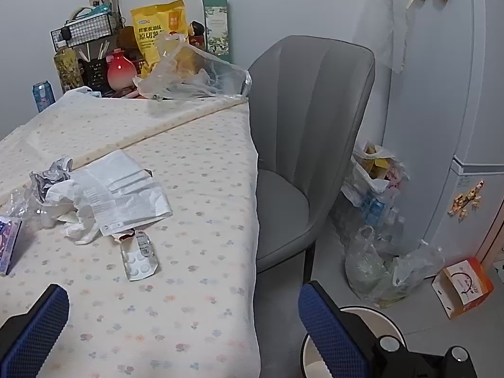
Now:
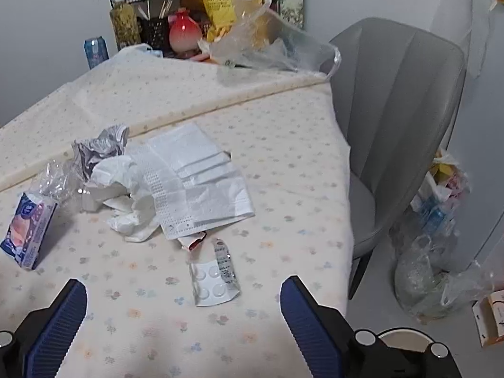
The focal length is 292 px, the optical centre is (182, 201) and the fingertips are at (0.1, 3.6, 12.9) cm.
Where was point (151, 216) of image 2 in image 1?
[92, 223]
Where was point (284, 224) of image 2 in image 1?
[196, 218]
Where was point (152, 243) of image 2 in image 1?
[95, 243]
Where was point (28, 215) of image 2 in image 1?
[0, 232]
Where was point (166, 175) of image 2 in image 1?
[100, 189]
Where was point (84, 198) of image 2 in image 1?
[42, 217]
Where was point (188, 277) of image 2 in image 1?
[122, 262]
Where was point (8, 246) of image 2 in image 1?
out of view
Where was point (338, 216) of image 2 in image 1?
[242, 207]
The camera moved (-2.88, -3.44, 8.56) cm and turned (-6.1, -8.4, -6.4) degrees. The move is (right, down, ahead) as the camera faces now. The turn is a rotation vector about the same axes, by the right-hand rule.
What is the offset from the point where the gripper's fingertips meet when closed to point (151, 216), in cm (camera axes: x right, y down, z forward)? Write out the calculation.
Match in image 1: (92, 223)
Lens distortion: small
Corrected for the turn = (92, 223) rotated by (6.1, 8.4, 6.4) degrees = (137, 184)
Shift in y = 184 - 216 = -32 px
Pixels from centre = 184 - 201 = -17 px
Depth = (focal length * move down - pixels from centre * move ahead) / shift = (292 * (-3.44) - (-17) * 8.56) / (-32) = (-1004.48 - (-145.52)) / (-32) = -858.96 / (-32) = 26.8 cm
Right of the camera = (x - centre x) * depth / focal length = (151 - 182) * 26.8 / 292 = -2.8 cm
Down from the camera = (y - centre y) * depth / focal length = (216 - 201) * 26.8 / 292 = 1.4 cm
From the fingertips = (right, down, depth) - fingertips = (-2.8, 1.4, 26.8) - (0.1, 3.6, 12.9) = (-2.9, -2.2, 13.9) cm
Would closing now pinch that exact spot? no
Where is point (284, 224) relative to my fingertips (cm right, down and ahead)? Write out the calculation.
Match in image 1: (196, 218)
Lens distortion: too large to triangulate
Depth ~ 26.4 cm
Right of the camera ~ 9.7 cm
Down from the camera ~ 2.2 cm
From the fingertips = (right, down, depth) - fingertips = (9.7, 2.2, 26.4) - (0.1, 3.6, 12.9) = (9.6, -1.4, 13.5) cm
Would closing now pinch that exact spot? no
